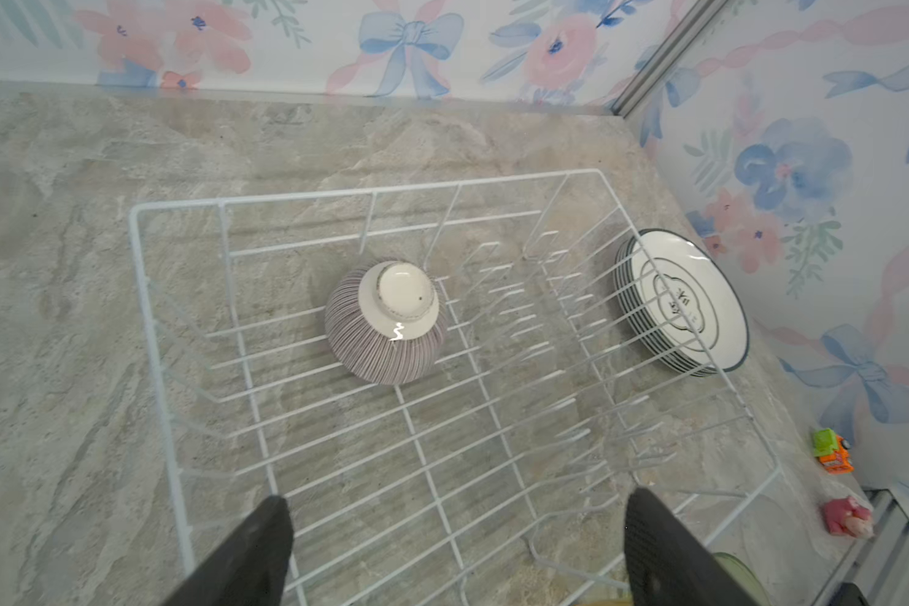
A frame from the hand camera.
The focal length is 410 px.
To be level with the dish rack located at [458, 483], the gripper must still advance 192 mm.
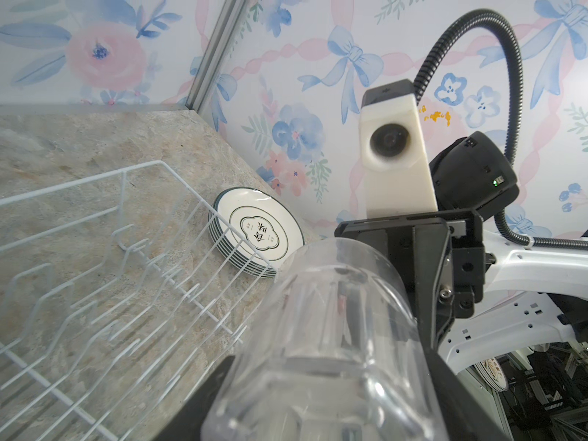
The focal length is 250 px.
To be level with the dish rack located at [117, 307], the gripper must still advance 158 mm.
